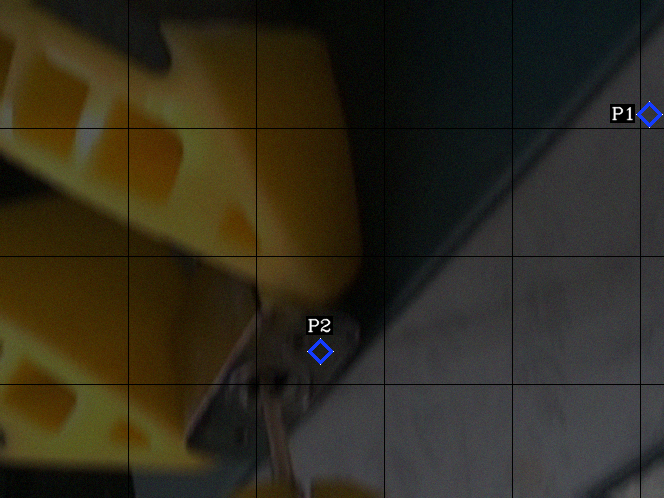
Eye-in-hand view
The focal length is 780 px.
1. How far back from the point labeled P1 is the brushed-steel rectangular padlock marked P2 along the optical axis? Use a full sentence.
The depth gap between the point labeled P1 and the farther brushed-steel rectangular padlock marked P2 is 2.1 cm.
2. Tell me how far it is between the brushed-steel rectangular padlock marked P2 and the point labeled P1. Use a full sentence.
The 3D distance between the brushed-steel rectangular padlock marked P2 and the point labeled P1 comes to 4.9 cm.
